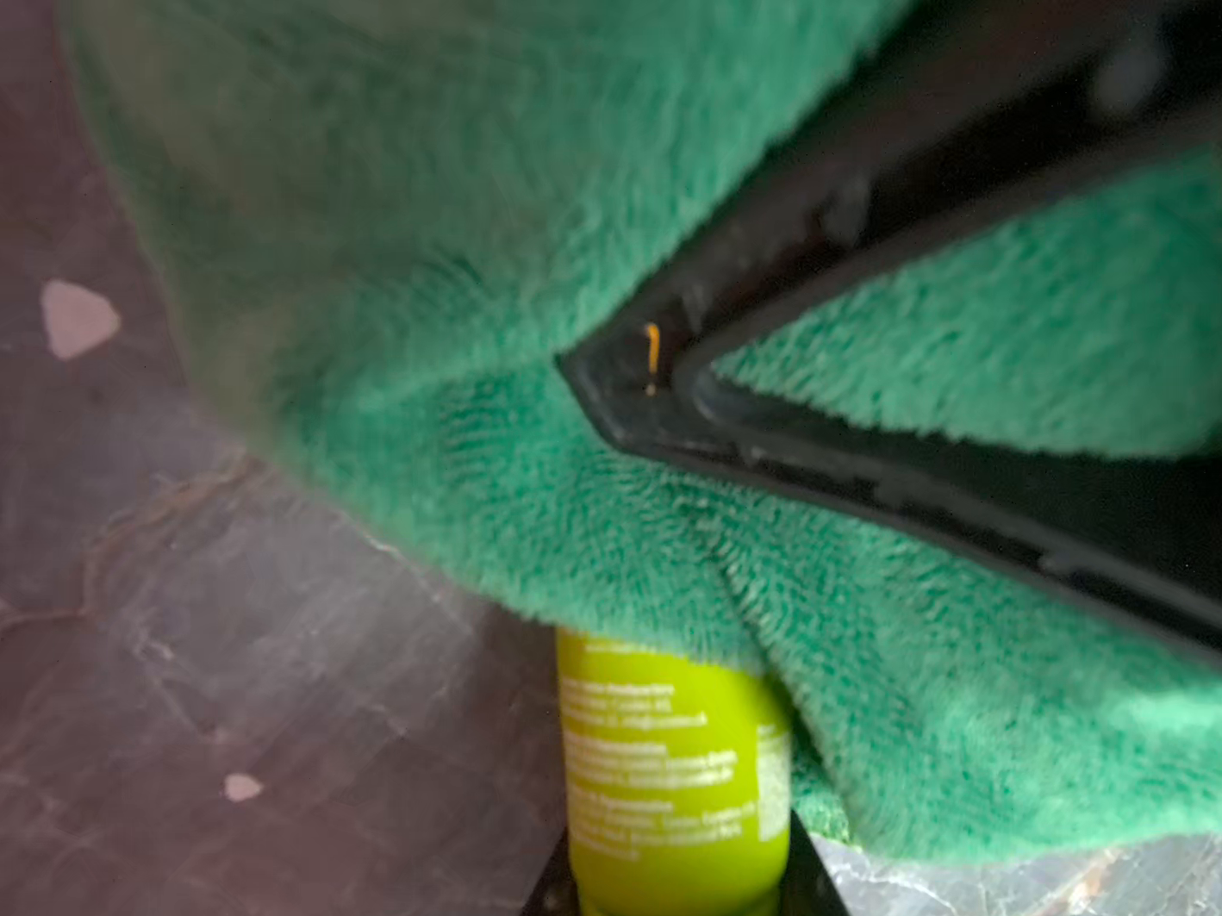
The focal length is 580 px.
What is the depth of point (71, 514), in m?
0.077
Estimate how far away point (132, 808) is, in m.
0.082
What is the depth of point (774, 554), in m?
0.067
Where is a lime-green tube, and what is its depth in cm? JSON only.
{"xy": [678, 730], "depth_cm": 7.3}
